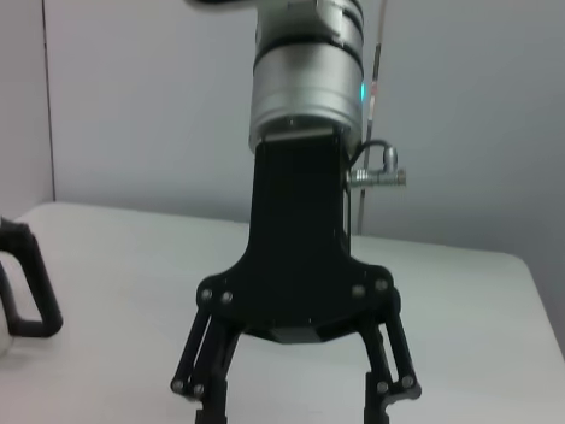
If I'm looking through this camera, how far away is point <311, 62>?
Answer: 36.9 cm or so.
Which one is less deep in the scene, point <37, 386> or point <210, 36>?
Answer: Point <37, 386>, by the look of it.
distance camera point <468, 392>
Answer: 56.4 cm, roughly.
Which sits closer to the camera, point <371, 86> or point <354, 271>, in this frame?
Answer: Point <354, 271>.
